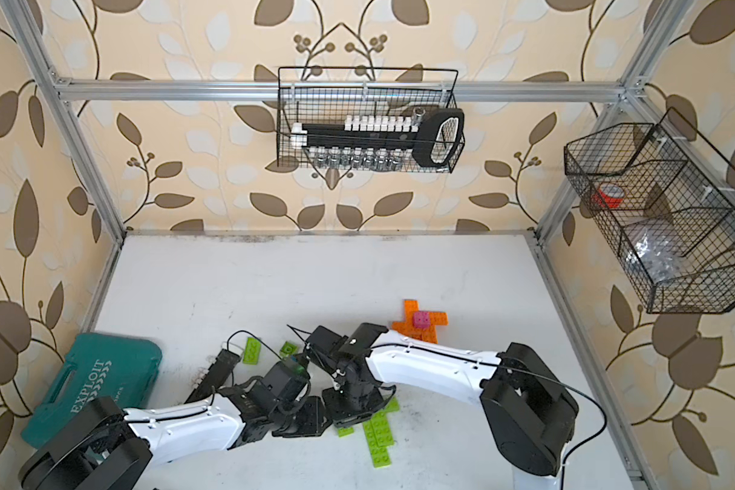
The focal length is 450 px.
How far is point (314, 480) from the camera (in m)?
0.833
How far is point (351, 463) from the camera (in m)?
0.851
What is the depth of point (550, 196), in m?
1.167
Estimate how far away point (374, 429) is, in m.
0.873
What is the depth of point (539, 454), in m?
0.482
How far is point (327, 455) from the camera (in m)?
0.856
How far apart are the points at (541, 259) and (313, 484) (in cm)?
84.7
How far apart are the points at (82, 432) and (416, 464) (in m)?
0.618
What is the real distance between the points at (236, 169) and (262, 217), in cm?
16.9
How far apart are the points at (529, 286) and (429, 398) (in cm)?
42.7
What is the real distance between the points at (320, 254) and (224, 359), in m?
0.416
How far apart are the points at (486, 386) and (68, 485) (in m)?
0.448
